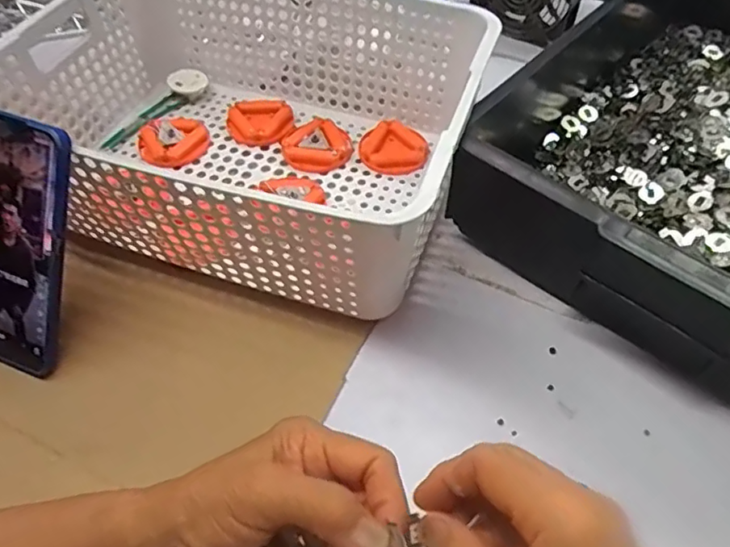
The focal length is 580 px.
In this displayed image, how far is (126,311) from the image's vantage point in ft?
1.383

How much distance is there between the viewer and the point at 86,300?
0.429 meters

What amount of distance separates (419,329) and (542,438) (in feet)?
0.367

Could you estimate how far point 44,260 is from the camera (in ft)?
1.179

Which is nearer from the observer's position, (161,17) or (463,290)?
(463,290)

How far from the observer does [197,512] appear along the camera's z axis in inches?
10.23

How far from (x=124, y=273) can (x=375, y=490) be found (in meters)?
0.273

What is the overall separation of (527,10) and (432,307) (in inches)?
16.10

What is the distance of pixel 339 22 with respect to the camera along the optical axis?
52.0 cm

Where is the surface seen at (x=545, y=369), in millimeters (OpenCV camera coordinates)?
(125, 67, 403)

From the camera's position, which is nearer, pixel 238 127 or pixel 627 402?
pixel 627 402

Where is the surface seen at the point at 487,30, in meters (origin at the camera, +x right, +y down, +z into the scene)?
(0.093, -0.186, 0.434)

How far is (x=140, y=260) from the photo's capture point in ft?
1.484

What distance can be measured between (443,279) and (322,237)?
0.142m

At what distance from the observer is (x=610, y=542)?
0.215m

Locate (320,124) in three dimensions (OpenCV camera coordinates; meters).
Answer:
(-0.042, -0.142, 0.546)

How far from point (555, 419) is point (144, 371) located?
10.89 inches

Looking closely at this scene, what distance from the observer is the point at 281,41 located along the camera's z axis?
0.555 metres

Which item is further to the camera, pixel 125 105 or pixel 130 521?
pixel 125 105

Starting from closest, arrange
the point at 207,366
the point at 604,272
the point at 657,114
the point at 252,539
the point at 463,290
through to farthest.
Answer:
the point at 252,539 → the point at 604,272 → the point at 207,366 → the point at 463,290 → the point at 657,114

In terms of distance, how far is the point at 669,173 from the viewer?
457mm

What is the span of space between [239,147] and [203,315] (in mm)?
186

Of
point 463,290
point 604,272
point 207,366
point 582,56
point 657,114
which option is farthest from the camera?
point 582,56
